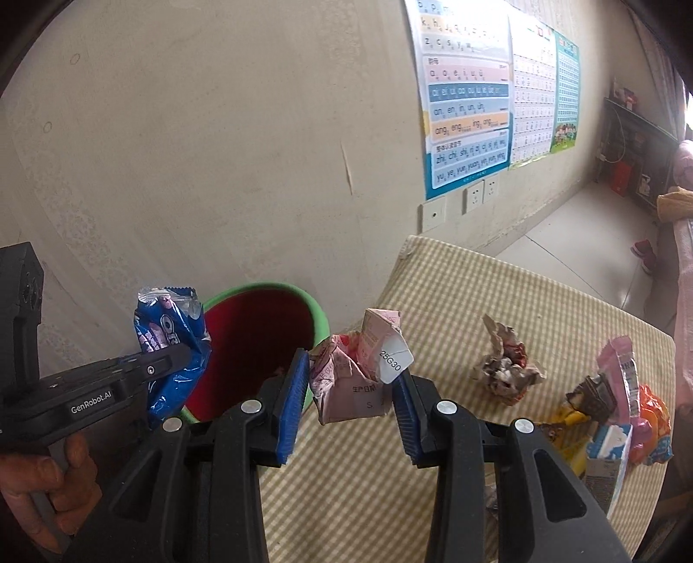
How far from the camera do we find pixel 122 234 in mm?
315

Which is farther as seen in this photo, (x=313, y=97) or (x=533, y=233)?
(x=533, y=233)

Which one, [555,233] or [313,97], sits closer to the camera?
[313,97]

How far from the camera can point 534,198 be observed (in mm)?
913

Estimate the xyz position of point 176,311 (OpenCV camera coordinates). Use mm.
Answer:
(-122, 14, 161)

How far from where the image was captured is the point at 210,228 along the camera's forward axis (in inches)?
15.89

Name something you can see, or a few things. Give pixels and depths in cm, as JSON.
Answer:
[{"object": "crumpled paper ball", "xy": [505, 368], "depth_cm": 23.2}, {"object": "bench", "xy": [542, 303], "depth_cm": 30.7}, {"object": "crumpled pink carton", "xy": [360, 373], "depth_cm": 10.1}]

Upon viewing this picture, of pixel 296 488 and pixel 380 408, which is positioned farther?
pixel 296 488

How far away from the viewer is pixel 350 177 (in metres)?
0.48

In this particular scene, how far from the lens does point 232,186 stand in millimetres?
380

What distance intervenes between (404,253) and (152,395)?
39.6 centimetres

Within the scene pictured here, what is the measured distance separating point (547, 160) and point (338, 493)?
4.247 feet

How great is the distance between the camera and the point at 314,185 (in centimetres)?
45.5

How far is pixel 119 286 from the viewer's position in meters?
0.36

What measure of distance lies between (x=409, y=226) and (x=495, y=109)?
1.439 ft

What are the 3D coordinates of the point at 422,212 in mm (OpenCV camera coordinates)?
(189, -199, 633)

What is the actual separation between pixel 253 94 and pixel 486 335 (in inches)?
18.55

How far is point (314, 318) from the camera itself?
322 millimetres
